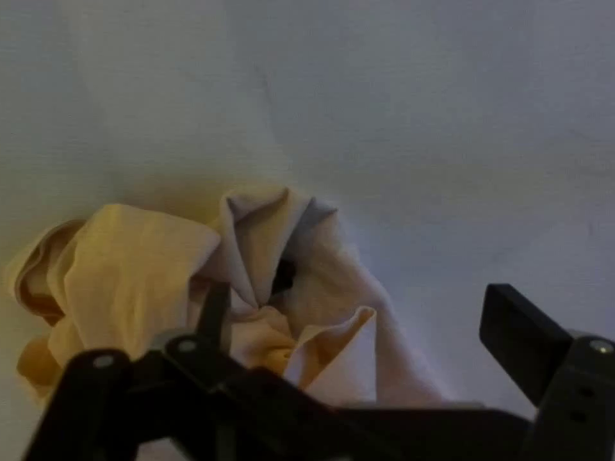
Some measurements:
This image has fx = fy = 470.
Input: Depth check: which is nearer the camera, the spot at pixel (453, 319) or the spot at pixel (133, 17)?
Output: spot at pixel (133, 17)
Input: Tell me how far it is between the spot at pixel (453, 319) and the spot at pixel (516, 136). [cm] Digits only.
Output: 9.9
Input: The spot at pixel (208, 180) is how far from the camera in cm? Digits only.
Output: 24.8
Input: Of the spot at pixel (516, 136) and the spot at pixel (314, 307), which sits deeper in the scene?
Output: spot at pixel (314, 307)
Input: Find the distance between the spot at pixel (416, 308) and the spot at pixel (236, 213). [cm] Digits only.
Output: 10.8
